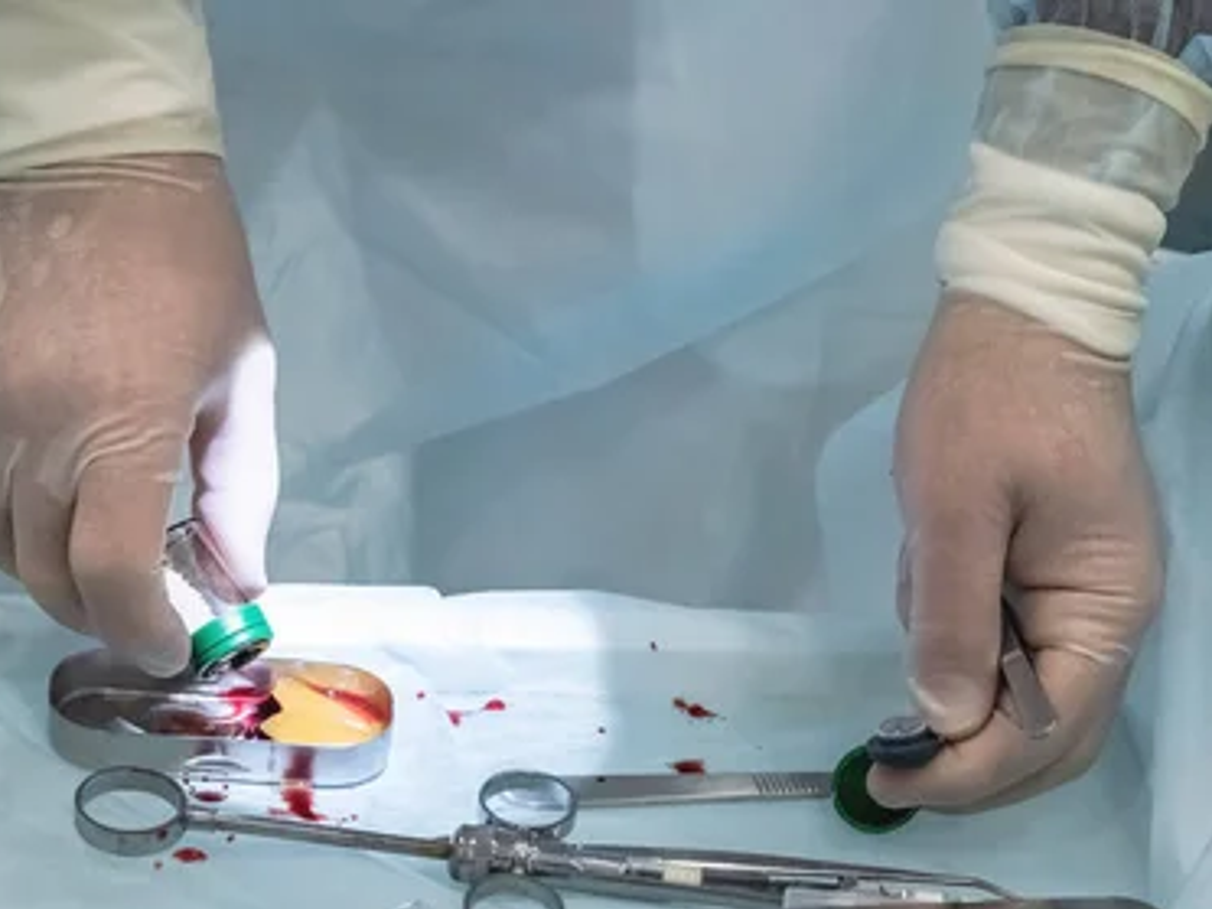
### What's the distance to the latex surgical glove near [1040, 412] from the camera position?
Estimated at 32 inches.

